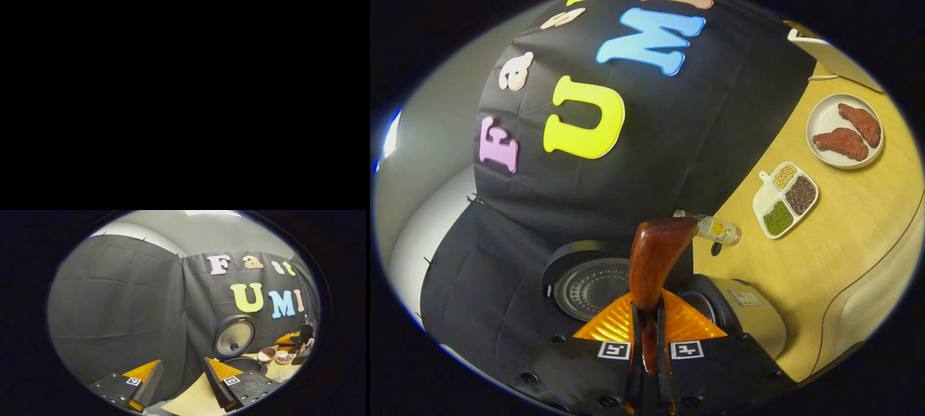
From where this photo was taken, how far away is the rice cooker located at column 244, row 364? 12.9 in
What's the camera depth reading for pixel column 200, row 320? 37.6 in
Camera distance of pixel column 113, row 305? 18.5 in
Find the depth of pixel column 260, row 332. 26.1 in
